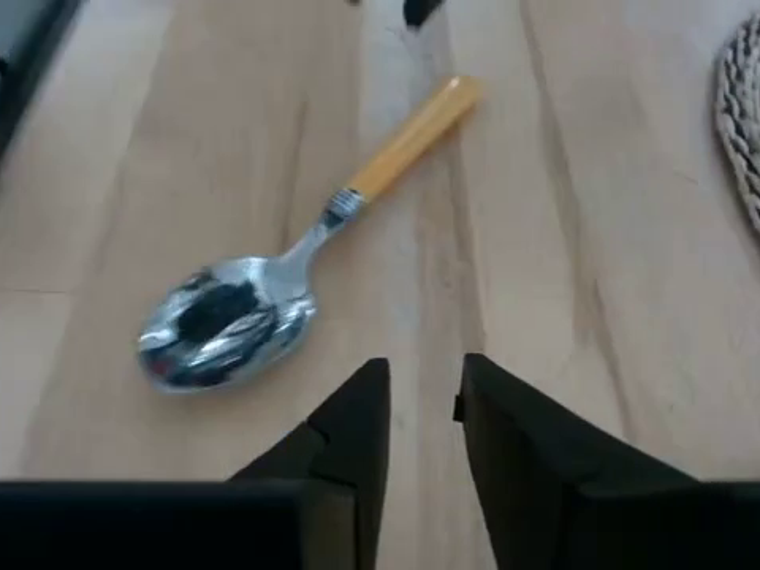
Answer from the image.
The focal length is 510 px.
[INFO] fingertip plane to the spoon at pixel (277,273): 6.6 cm
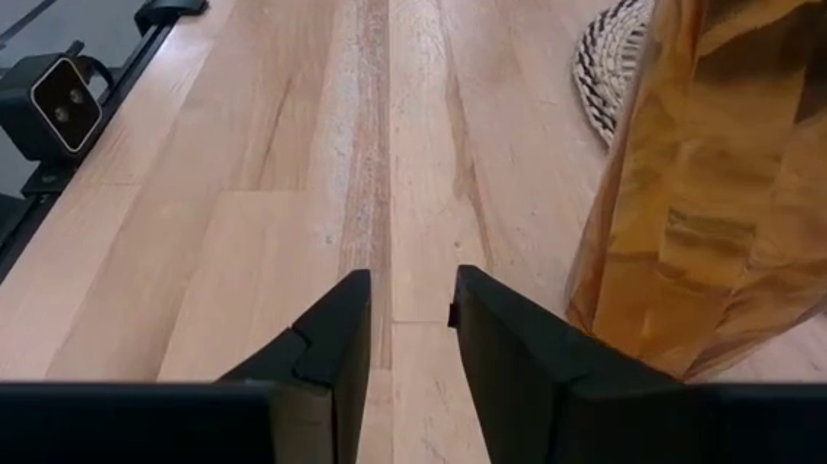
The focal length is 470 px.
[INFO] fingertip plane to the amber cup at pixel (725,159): 1.8 cm
